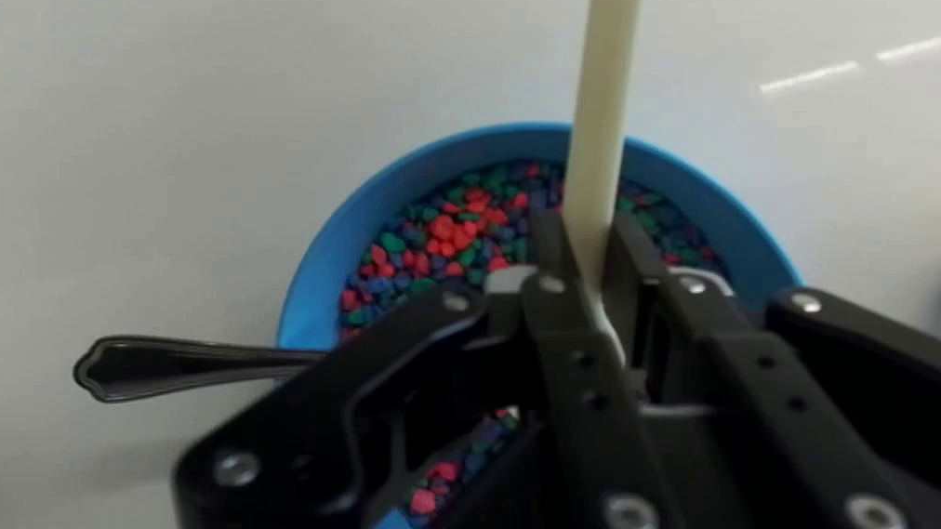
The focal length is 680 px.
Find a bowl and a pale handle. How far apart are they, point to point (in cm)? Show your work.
Bowl: pixel (377, 206), depth: about 23.0 cm
Pale handle: pixel (606, 56), depth: about 14.3 cm
Offset across the image: about 6.7 cm
Depth offset = 23.0 - 14.3 = 8.7 cm
Total distance = sqrt(offset across the image^2 + depth offset^2) = sqrt(6.7^2 + 8.7^2) = 11.0 cm
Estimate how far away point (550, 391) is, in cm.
9.1
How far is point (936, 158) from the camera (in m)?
0.250
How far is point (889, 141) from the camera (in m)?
0.252
